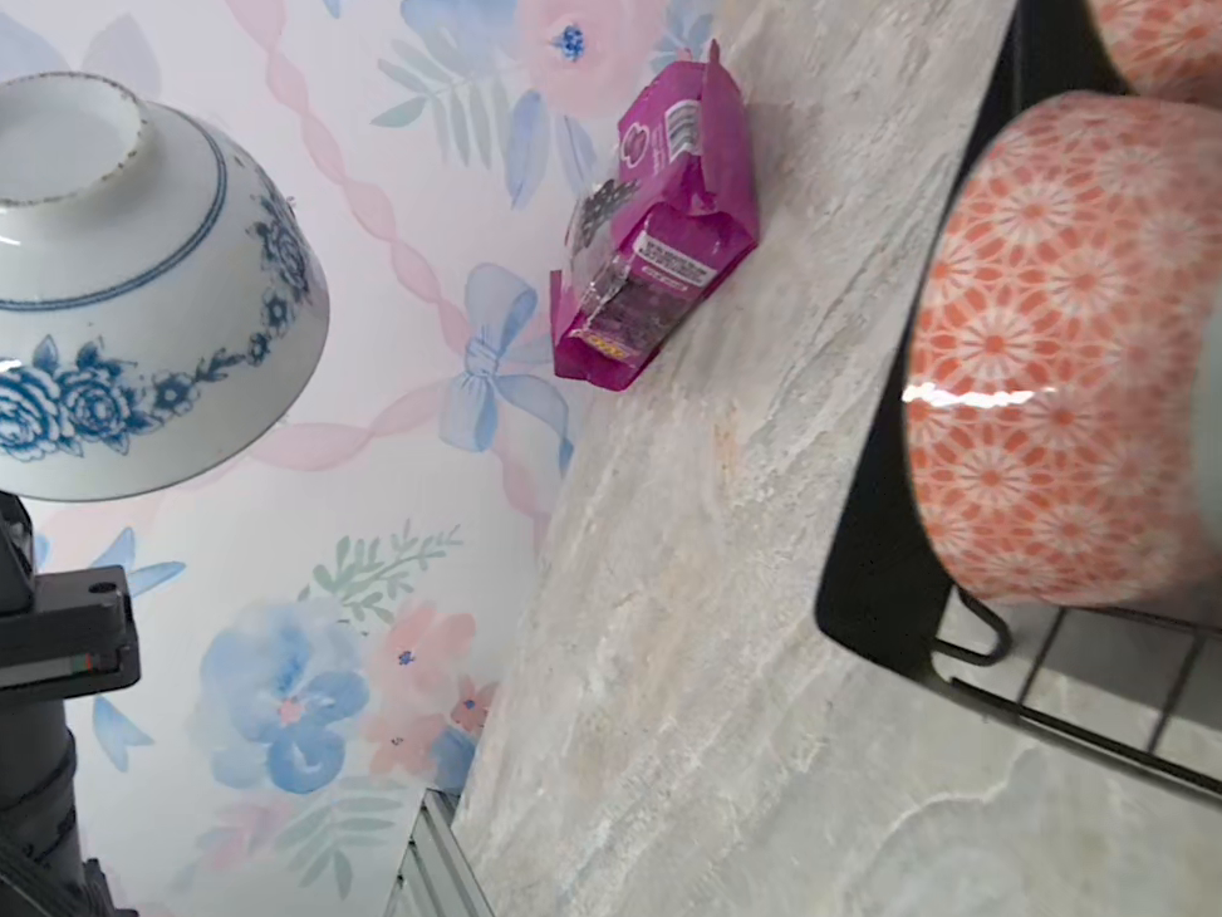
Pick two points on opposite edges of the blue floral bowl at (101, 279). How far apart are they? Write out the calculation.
Actual span ≈ 9.8 cm
Edge pixels: (10, 491), (192, 118)
Span in the image = √((192 − 10)² + (491 − 118)²) = 415 px
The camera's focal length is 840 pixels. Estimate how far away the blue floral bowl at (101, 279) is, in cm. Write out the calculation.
Distance from the camera = focal length × actual span / span in the image = 840 × 9.8 / 415 = 19.8 cm
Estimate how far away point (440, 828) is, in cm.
67.6
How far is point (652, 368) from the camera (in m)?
0.582
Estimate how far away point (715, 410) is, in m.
0.489
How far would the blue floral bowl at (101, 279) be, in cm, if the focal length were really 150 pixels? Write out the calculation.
Distance from the camera = focal length × actual span / span in the image = 150 × 9.8 / 415 = 3.5 cm
